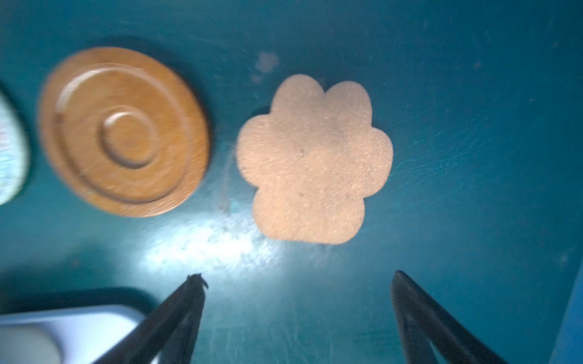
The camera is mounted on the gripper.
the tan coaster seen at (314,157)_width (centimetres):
11.8
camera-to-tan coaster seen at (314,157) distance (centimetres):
15.6
